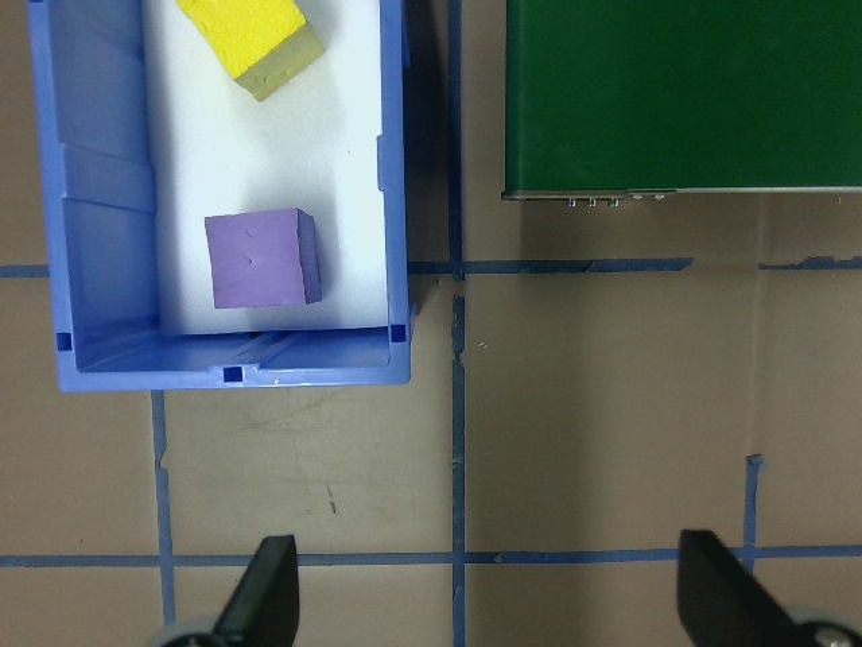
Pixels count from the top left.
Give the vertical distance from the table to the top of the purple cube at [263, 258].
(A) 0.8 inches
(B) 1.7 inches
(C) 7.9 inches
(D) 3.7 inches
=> D
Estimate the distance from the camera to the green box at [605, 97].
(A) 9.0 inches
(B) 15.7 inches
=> B
